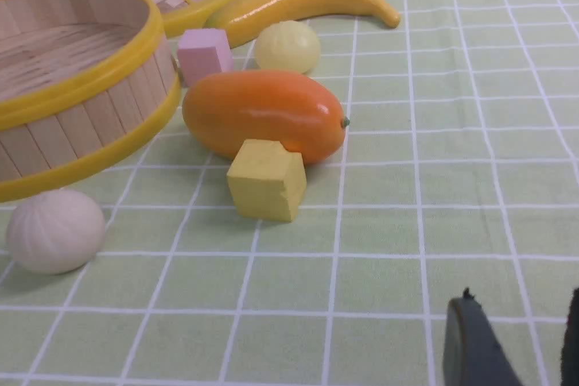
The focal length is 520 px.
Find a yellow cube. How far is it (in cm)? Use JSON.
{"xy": [267, 178], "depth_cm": 29.9}
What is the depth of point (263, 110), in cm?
32.2
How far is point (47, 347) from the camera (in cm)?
27.5
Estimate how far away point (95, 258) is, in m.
0.32
